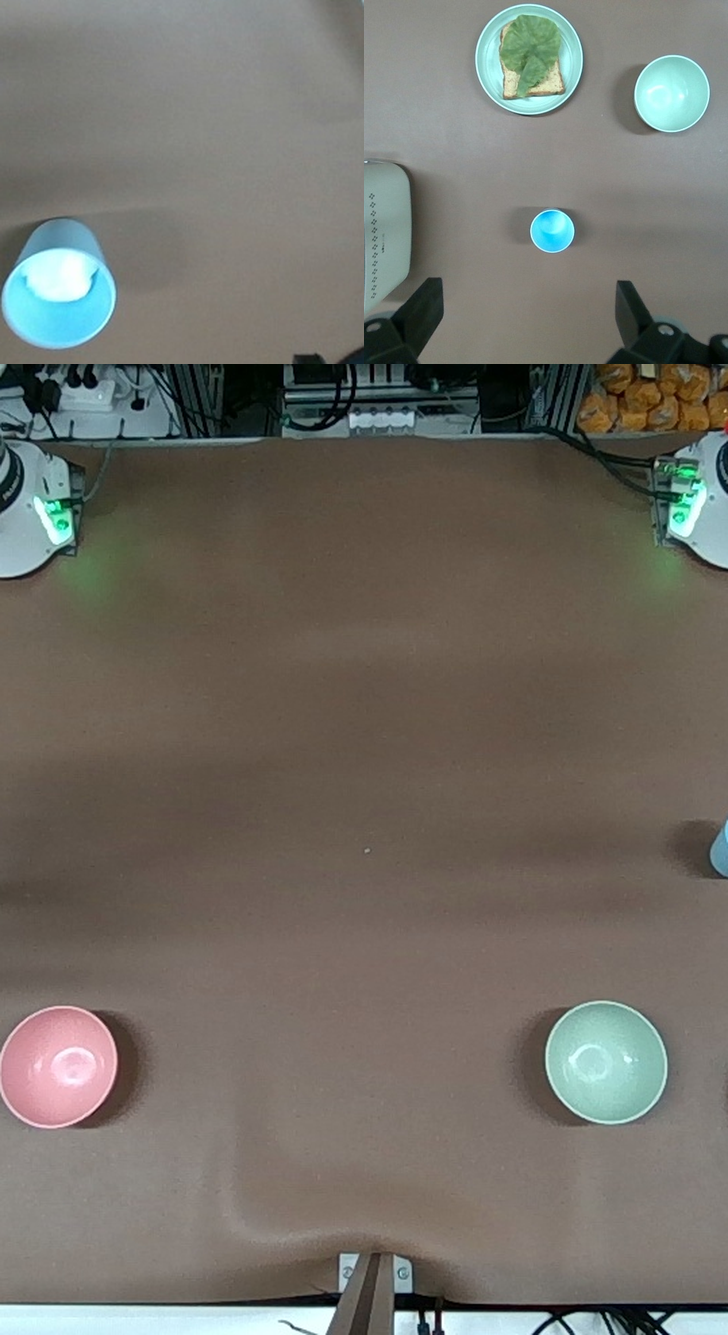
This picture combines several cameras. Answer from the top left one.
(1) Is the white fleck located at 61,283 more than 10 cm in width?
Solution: No.
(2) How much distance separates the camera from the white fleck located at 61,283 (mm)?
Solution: 441 mm.
